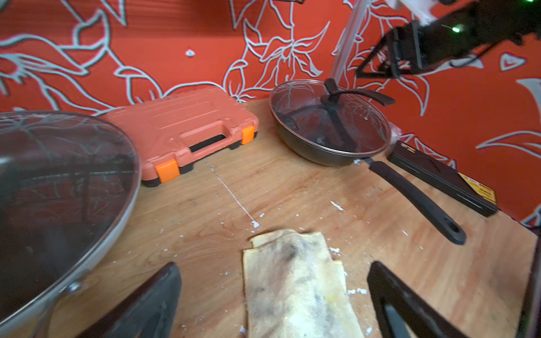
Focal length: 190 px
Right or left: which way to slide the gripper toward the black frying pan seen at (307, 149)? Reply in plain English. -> For the black frying pan seen at (307, 149), it's right.
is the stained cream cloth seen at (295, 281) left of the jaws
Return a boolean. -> false
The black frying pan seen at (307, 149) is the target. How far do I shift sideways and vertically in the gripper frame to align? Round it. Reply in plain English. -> To center the black frying pan seen at (307, 149) on the tool axis, the gripper moves 7 centimetres right and 7 centimetres down.
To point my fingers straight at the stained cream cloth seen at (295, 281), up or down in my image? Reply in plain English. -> Down, toward the stained cream cloth seen at (295, 281).
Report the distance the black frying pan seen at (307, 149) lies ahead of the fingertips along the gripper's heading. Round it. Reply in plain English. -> It's 31 centimetres.
